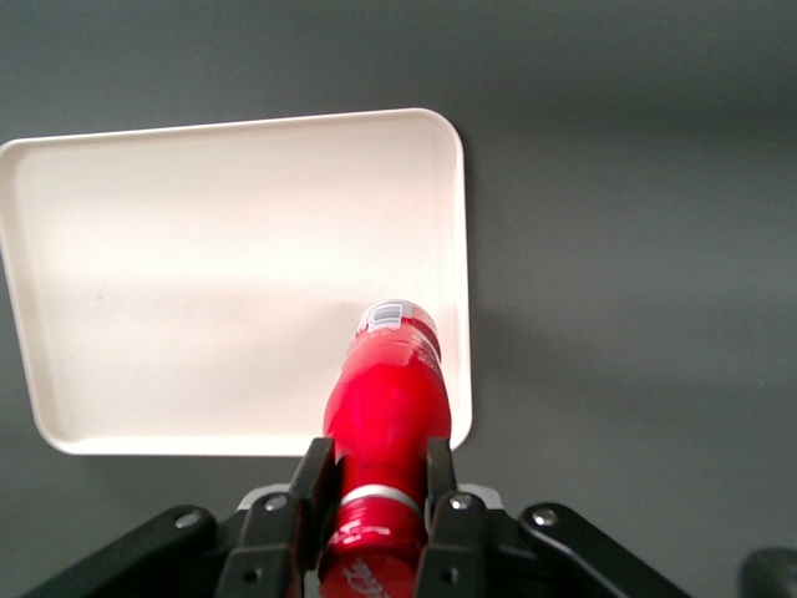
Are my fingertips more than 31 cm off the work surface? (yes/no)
No.
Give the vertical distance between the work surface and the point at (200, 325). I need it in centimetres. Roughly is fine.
It's 0 cm up.
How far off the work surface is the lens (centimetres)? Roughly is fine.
It's 38 cm up.
